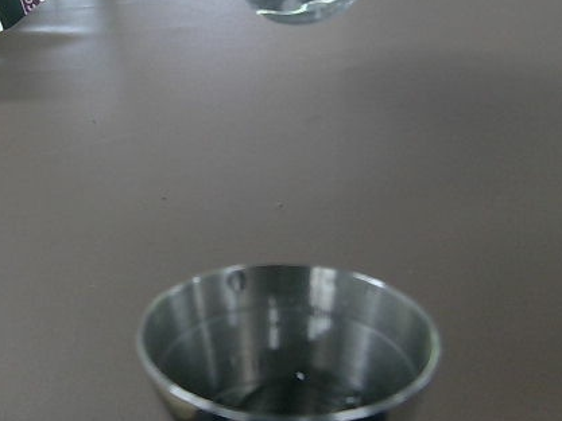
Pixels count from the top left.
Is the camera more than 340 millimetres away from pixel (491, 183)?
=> yes
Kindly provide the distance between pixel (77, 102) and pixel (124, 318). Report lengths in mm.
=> approx 339 millimetres
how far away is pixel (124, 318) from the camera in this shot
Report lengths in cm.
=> The depth is 39.5 centimetres.
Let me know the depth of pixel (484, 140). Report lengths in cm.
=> Approximately 52.2 centimetres.
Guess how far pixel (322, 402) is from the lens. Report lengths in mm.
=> It's roughly 118 millimetres from the lens.
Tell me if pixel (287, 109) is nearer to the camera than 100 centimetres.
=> yes
